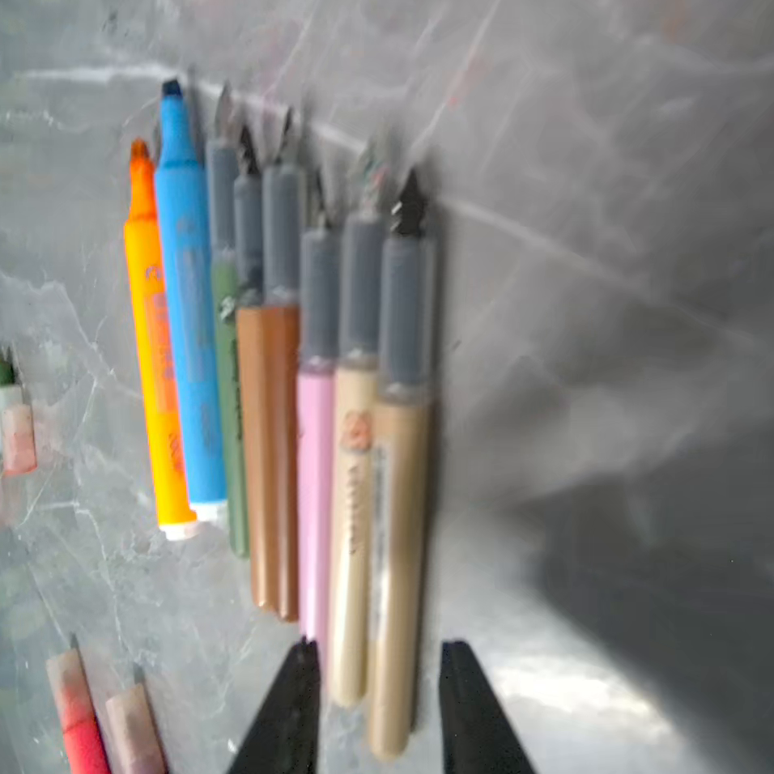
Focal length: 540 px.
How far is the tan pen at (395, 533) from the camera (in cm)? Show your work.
Physical size ≈ 12.2 cm
Edge pixels: (384, 759), (414, 172)
Size in pixels = √((414 − 384)² + (759 − 172)²) = 588 px
Depth = focal length × physical size ÷ size in pixels = 540 × 12.2 ÷ 588 = 11.2 cm
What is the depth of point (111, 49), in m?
0.20
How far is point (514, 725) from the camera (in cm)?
11.1
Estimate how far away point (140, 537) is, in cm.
22.9
